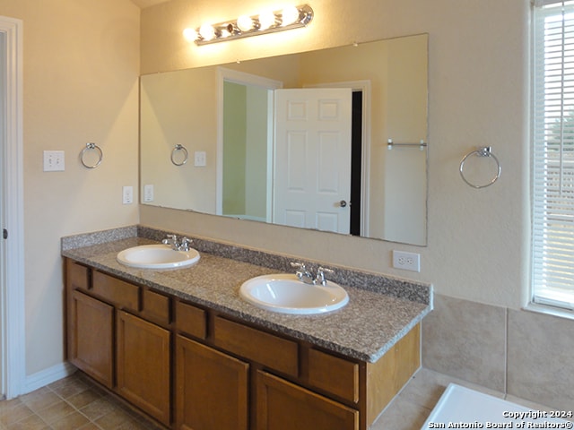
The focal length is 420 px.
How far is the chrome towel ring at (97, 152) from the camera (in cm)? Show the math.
Edges: (91, 142), (91, 169)
Real size: about 16.7 cm
Size in the image = 169 - 142 = 27 px
Distance = focal length * real size / size in the image = 420 * 16.7 / 27 = 259.8 cm
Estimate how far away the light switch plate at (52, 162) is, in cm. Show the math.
Edges: (43, 161), (64, 161)
Real size: about 12.6 cm
Size in the image = 64 - 43 = 21 px
Distance = focal length * real size / size in the image = 420 * 12.6 / 21 = 252.0 cm
